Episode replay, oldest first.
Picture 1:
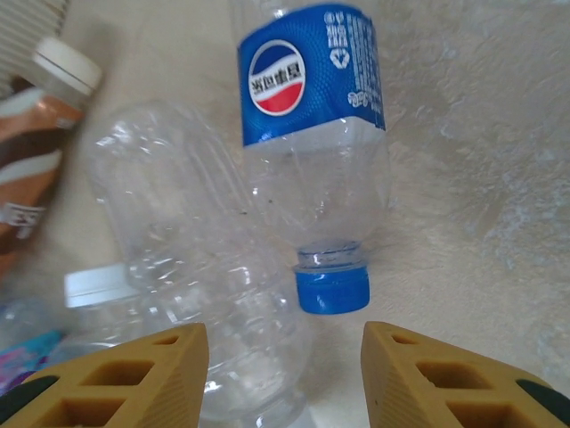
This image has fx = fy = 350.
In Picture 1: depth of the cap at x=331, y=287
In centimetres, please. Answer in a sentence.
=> The camera sees the cap at x=331, y=287 at a depth of 13.5cm.
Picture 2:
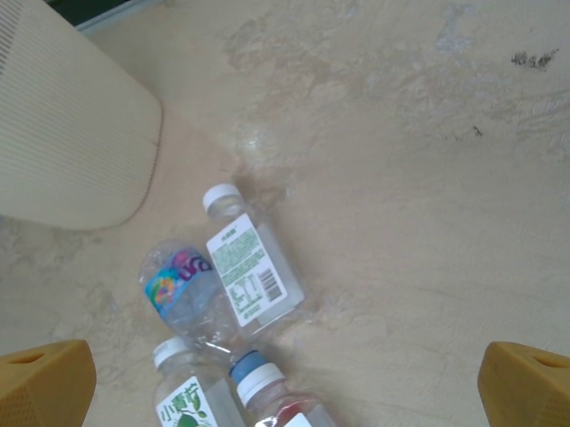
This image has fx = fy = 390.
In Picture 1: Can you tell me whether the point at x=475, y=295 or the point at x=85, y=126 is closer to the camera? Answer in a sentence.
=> Comparing how far the point at x=475, y=295 and the point at x=85, y=126 are from the camera, the nearer is the point at x=475, y=295.
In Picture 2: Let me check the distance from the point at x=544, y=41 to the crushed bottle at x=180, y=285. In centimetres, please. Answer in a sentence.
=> The crushed bottle at x=180, y=285 lies at a distance from the point at x=544, y=41 of about 38.5cm.
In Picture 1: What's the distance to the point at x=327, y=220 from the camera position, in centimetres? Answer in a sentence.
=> From where the picture was taken, the point at x=327, y=220 is about 13.8cm away.
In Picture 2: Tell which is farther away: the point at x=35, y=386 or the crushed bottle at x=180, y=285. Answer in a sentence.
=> Seen from the camera, of the point at x=35, y=386 and the crushed bottle at x=180, y=285 the further one is the crushed bottle at x=180, y=285.
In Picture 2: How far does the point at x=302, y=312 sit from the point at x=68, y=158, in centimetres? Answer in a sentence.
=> The point at x=68, y=158 and the point at x=302, y=312 sit about 28.6cm from each other.
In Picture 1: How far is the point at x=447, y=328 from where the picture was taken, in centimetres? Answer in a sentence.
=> From where the picture was taken, the point at x=447, y=328 is about 15.9cm away.
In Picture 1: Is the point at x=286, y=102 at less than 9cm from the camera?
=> No
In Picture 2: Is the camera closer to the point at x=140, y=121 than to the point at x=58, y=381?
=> No
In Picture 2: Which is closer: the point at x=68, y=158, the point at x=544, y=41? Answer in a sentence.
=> The nearer to the camera, of the point at x=68, y=158 and the point at x=544, y=41, is the point at x=544, y=41.
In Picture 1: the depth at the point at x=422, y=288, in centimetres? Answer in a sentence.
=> The distance between the camera and the point at x=422, y=288 comes out to 16.3cm.
